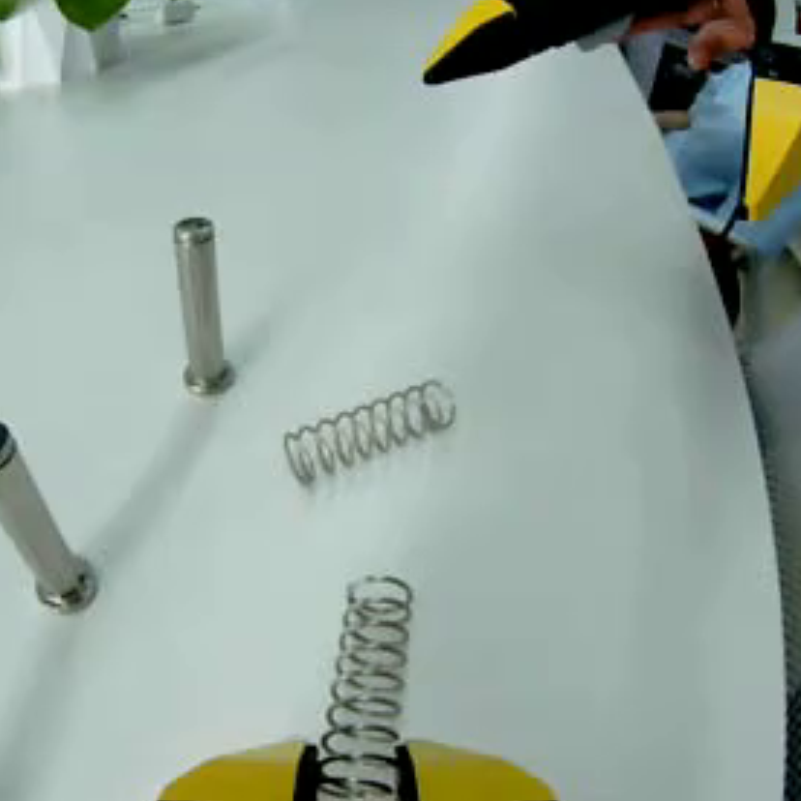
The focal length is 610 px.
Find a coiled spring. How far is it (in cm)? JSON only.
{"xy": [358, 767], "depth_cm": 12.5}
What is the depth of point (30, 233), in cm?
26.3
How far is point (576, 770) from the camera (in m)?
0.13
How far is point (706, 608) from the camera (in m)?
0.16
